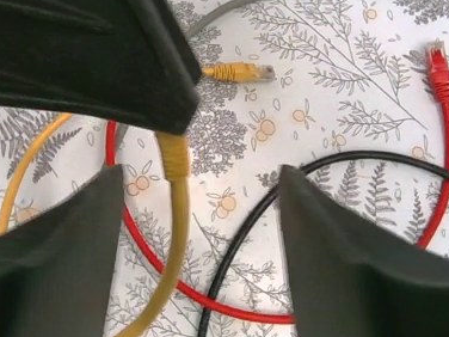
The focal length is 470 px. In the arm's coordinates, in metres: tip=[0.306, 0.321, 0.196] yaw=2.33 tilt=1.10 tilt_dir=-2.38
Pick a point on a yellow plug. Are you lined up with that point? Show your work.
Yellow plug: pixel (241, 72)
Spot straight below the gripper: (202, 204)
Gap right in the picture ≈ 0.027 m
Gap up in the picture ≈ 0.091 m
Picture right, in the arm's axes = (cos(yaw), sin(yaw)) = (cos(2.33), sin(2.33)) = (-0.688, 0.725)
Picture up, in the arm's axes = (-sin(yaw), cos(yaw)) = (-0.725, -0.688)
Move = gap right × picture right + gap up × picture up = 0.027 × (-0.688, 0.725) + 0.091 × (-0.725, -0.688) = (-0.085, -0.043) m
Goal = tip + move = (0.306, 0.321) + (-0.085, -0.043) = (0.221, 0.278) m
Distance to move = √((-0.085)² + (-0.043)²) = 0.095 m
Lined up (within 0.02 m)? 0.095 ≥ 0.02, so no
